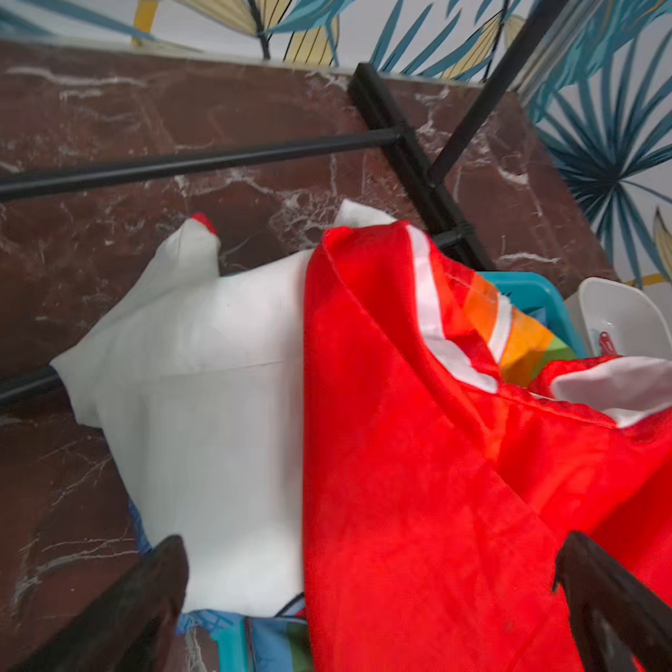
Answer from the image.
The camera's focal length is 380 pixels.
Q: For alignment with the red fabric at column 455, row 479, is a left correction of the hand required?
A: no
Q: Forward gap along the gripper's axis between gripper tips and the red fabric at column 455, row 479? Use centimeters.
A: 7.2
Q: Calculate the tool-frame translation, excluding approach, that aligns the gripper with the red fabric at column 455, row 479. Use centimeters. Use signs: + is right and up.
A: 4.0, -5.4
